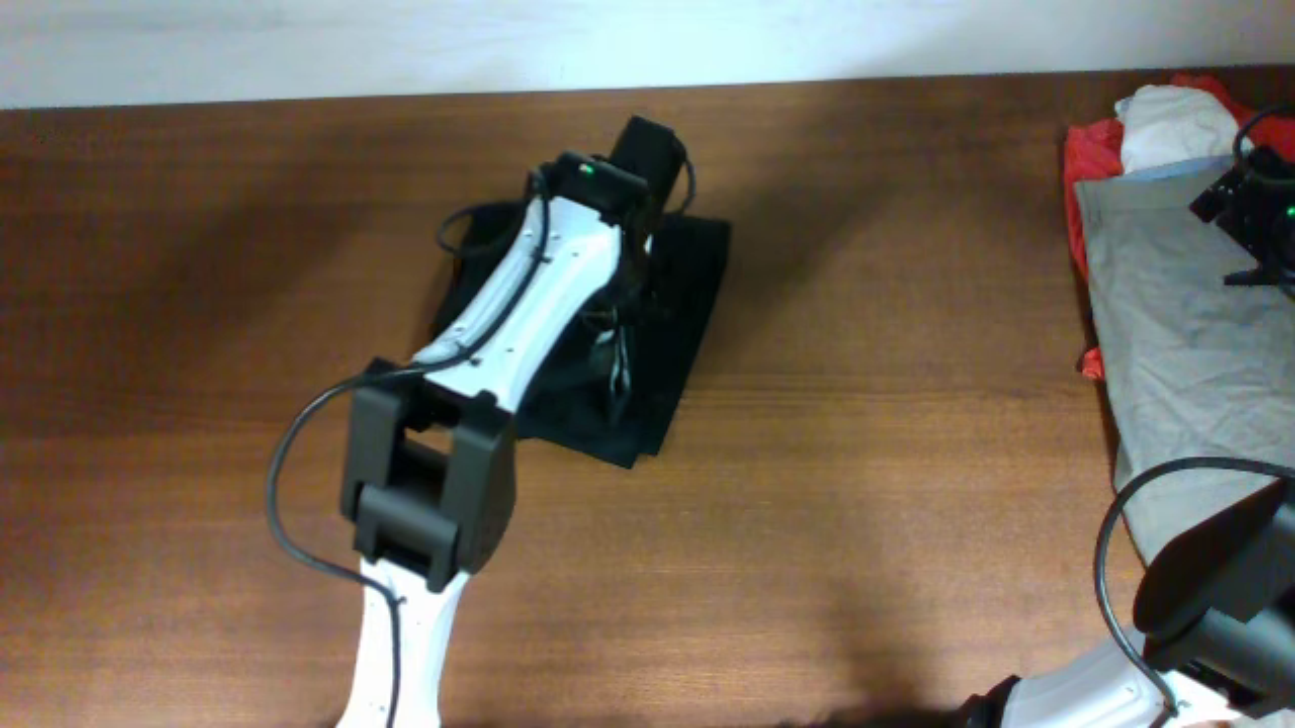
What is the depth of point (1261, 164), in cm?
72.2
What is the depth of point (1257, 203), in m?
0.710
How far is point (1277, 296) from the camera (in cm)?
71.6
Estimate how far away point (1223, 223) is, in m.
0.720
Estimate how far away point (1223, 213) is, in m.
0.719
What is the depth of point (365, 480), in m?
0.545
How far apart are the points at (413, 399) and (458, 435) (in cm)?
5.5
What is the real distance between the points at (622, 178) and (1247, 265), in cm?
49.4
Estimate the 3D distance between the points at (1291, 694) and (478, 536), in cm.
44.3
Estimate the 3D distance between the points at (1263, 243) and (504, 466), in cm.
56.8
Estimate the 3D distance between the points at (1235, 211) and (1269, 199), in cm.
2.4
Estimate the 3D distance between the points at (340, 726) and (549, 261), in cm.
36.6
